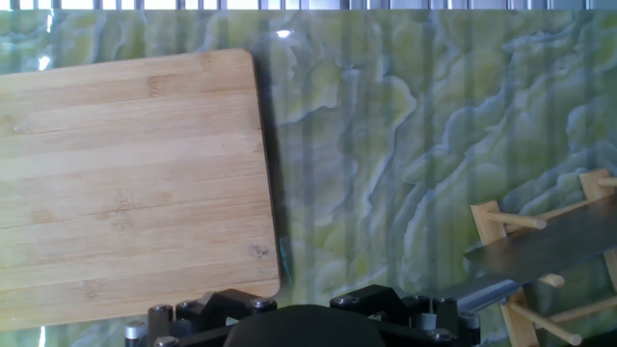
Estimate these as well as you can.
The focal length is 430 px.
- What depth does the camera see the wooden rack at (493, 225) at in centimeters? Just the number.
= 40.9
